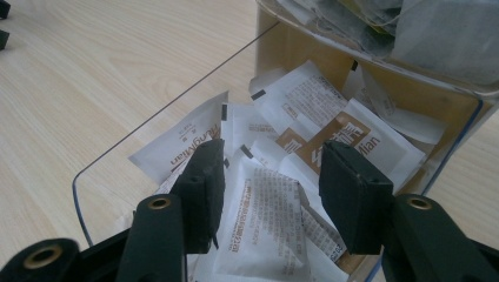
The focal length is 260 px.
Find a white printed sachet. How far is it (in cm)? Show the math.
Pixel: (301, 93)
Endpoints: (269, 122), (330, 84)
Size in the image = √((330 − 269)² + (122 − 84)²) = 72 px
True size ≈ 4.5 cm
Depth = focal length × true size / size in the image = 260 × 4.5 / 72 = 16.2 cm
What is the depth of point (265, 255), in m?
0.107
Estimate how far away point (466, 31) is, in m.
0.082
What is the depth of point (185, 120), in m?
0.148
